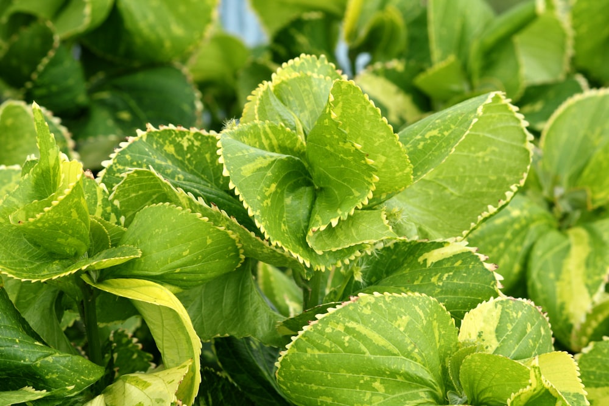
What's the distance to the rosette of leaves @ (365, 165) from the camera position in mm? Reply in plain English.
The camera is 538 mm from the rosette of leaves @ (365, 165).

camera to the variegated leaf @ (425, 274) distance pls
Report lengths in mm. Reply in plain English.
It's 580 mm away.

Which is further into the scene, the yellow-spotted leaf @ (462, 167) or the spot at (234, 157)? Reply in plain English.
The yellow-spotted leaf @ (462, 167) lies farther out.

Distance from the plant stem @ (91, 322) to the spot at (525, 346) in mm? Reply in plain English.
Straight line: 224 mm.

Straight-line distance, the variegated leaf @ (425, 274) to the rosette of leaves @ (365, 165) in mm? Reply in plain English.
I get 78 mm.

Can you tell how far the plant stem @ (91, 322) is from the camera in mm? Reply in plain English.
Looks like 577 mm.

